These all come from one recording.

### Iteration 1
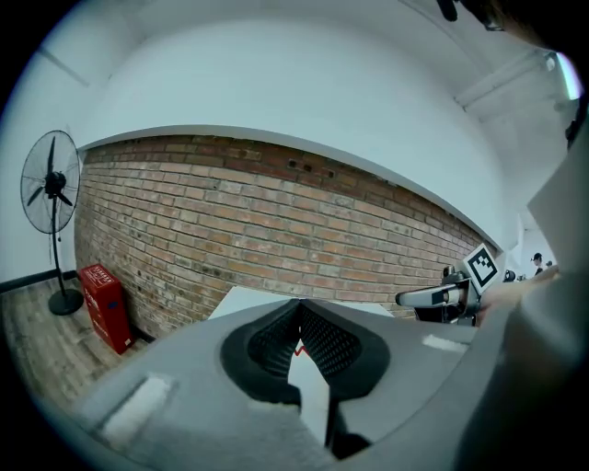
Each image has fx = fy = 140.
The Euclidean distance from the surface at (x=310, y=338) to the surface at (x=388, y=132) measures 32.7 inches.
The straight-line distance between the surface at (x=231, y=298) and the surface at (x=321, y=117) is 33.2 inches.
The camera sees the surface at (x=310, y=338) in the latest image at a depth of 3.3 inches.
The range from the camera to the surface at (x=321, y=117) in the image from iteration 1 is 18.8 inches.

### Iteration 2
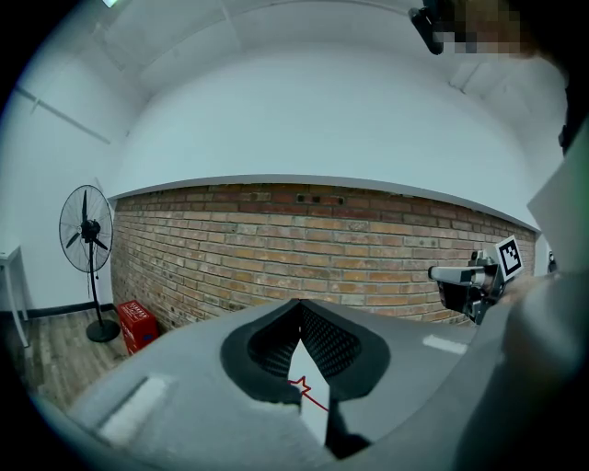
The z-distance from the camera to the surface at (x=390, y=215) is 23.8 inches.
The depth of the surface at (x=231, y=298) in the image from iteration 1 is 20.1 inches.
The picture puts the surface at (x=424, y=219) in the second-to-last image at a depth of 27.7 inches.
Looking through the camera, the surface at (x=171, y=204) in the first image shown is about 22.7 inches away.
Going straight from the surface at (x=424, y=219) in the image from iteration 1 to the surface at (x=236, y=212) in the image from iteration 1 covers 43.9 inches.
